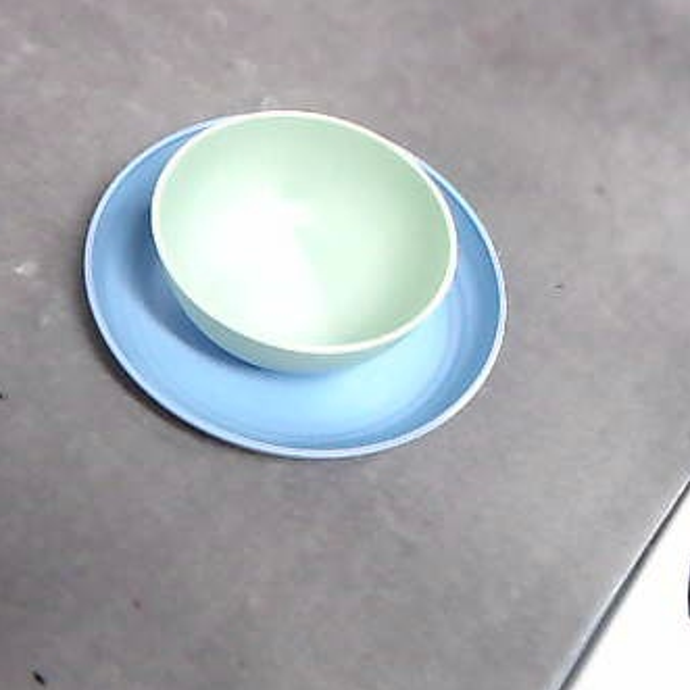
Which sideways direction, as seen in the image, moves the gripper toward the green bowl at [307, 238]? left
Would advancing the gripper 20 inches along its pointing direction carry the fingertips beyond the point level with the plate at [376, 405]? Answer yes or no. yes
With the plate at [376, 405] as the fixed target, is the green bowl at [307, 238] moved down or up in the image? down
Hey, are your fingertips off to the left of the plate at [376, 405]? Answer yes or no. yes
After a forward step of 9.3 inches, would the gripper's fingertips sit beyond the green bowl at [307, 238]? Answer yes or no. no
